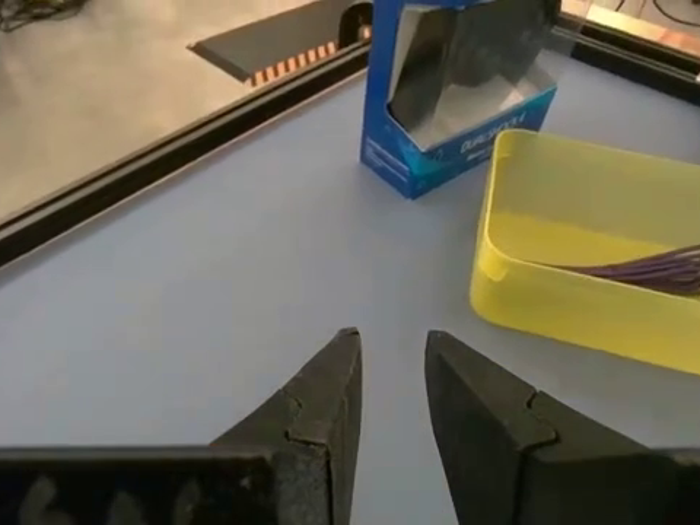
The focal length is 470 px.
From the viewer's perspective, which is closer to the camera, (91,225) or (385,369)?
(385,369)

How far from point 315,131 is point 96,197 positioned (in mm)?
213

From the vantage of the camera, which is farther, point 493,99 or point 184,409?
point 493,99

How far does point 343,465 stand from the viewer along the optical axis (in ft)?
0.204

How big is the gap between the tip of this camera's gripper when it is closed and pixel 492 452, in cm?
4.4

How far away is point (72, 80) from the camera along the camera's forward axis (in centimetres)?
227.9

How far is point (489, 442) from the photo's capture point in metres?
0.068

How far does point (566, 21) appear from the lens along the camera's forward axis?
1.344 feet

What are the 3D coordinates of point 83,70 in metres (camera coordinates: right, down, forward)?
(-1.329, -0.958, 2.356)

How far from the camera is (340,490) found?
5.8cm

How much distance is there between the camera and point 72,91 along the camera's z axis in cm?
222.3

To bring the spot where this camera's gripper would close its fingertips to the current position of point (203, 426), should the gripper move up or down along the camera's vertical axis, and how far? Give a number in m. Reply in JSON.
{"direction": "down", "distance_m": 0.073}

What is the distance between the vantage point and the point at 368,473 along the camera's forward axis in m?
0.257

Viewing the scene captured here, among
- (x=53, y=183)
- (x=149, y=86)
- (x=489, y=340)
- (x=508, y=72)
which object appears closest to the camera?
(x=489, y=340)

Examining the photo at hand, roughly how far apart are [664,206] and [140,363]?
15.70 inches

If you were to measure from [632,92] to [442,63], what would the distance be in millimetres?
356

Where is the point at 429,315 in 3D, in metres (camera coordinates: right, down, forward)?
(0.057, 0.038, 0.337)

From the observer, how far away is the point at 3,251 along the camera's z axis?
337mm

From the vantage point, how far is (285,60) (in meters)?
2.430

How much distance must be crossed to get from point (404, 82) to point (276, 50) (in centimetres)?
237.9

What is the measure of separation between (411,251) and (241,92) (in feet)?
7.082

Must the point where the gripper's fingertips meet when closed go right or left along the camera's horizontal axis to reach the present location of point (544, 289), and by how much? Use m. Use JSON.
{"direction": "right", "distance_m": 0.108}

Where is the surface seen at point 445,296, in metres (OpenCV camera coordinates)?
(0.071, 0.026, 0.351)

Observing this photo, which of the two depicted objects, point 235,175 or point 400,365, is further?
point 235,175

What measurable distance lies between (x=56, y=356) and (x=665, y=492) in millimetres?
328

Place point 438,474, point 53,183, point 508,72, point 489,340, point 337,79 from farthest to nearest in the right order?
point 53,183, point 337,79, point 508,72, point 489,340, point 438,474

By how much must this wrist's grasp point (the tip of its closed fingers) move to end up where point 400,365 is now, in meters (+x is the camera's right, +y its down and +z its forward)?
(0.022, 0.047, 0.197)
